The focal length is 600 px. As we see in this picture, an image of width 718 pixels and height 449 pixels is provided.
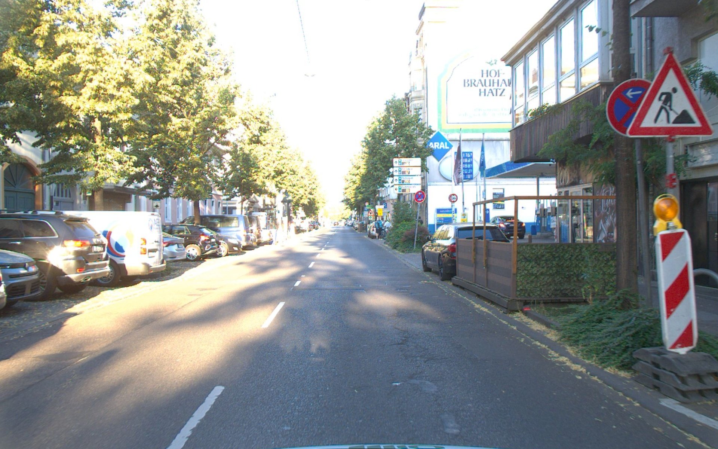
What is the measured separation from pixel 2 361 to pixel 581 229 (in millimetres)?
18160

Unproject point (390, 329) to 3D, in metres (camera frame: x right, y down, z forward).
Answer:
(0.38, 1.50, 8.74)

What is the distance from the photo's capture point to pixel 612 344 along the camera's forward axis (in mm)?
6503

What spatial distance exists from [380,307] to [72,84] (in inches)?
450

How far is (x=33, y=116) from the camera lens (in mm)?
16648

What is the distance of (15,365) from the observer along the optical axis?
695 cm

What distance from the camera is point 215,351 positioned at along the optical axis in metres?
7.28

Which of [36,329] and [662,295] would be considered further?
[662,295]

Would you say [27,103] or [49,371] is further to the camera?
[27,103]

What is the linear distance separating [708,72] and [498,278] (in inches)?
234

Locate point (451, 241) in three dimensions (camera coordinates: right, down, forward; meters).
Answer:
(2.27, 0.51, 15.72)

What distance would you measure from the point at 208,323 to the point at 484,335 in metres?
4.20

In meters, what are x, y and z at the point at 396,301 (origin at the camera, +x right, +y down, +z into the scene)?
(0.61, 1.51, 11.83)

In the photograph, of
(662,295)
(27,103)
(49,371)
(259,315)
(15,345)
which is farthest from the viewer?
(27,103)

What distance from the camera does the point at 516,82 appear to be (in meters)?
22.6

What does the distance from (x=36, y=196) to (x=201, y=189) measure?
707 cm

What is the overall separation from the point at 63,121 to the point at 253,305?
9765 mm

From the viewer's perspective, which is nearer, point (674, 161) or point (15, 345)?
point (15, 345)

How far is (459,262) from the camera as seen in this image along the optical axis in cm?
1475

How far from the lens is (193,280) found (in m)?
17.8

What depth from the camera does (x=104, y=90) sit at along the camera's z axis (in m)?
15.5

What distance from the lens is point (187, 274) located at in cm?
1965

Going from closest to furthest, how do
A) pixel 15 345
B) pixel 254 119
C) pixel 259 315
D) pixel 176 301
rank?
pixel 15 345, pixel 259 315, pixel 176 301, pixel 254 119
